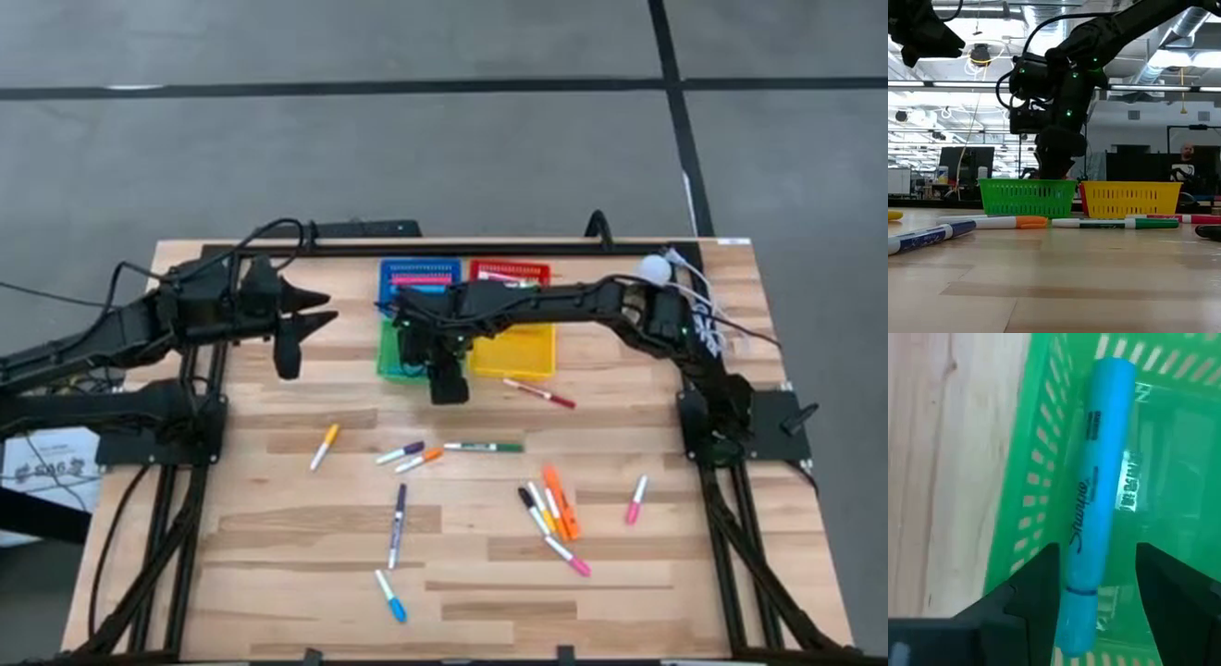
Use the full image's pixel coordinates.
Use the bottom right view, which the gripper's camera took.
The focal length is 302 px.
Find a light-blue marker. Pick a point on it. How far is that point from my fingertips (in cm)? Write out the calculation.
Where the fingertips would meet: at (1098, 551), depth: about 10.9 cm
Light-blue marker: at (1088, 491), depth: about 11.6 cm
Forward = object depth - fingertip depth = 11.6 - 10.9 = 0.7 cm
Right of the fingertips: about -0.3 cm
Down from the fingertips: about -2.2 cm
Distance = sqrt(forward^2 + right^2 + down^2) = sqrt(0.7^2 + (-0.3)^2 + (-2.2)^2) = 2.3 cm
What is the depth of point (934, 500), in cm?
13.7
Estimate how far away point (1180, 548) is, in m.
0.141
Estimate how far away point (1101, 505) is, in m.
0.116
